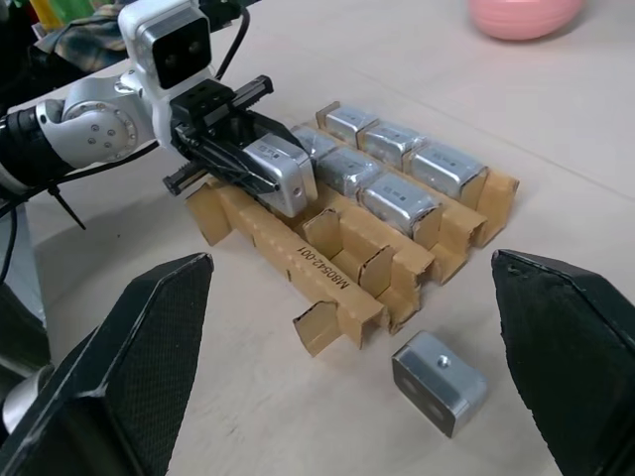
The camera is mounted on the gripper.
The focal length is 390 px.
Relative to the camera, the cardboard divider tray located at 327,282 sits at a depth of 0.226 meters.
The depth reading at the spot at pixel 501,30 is 0.419 meters.
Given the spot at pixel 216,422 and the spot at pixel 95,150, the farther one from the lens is the spot at pixel 95,150.
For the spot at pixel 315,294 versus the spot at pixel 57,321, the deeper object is the spot at pixel 57,321.
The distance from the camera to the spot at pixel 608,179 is 0.284 meters.
